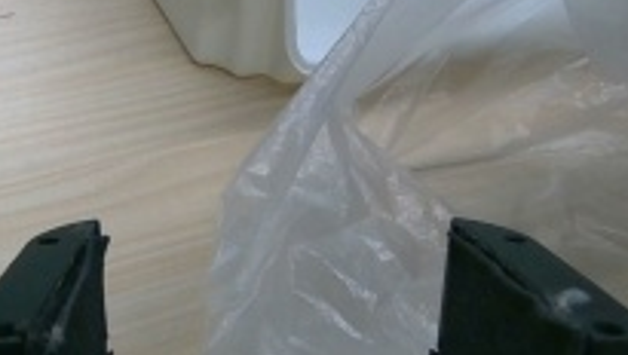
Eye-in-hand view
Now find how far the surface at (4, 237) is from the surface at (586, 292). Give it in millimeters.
194 mm or so.
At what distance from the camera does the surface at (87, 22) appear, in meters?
Approximately 0.328 m.
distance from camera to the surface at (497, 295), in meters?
It's about 0.090 m away.
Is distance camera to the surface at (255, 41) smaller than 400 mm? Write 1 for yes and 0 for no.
1
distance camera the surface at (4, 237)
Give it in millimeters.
It's roughly 218 mm from the lens.
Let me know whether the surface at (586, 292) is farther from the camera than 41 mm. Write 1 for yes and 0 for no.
1
